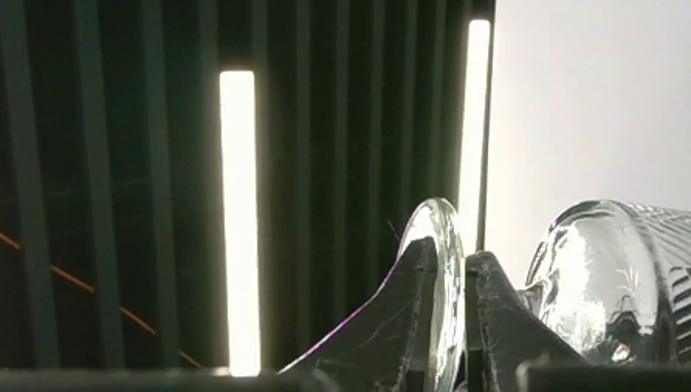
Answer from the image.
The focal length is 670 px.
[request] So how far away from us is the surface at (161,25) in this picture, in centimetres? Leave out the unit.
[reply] 175.7
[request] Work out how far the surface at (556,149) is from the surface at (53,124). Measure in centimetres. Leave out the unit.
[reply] 126.6
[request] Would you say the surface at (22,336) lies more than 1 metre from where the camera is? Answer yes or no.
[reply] yes
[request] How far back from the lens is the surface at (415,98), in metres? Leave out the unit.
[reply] 2.404
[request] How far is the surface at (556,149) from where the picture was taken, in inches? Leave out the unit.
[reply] 33.3
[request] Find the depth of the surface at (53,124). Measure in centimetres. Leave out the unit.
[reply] 168.9
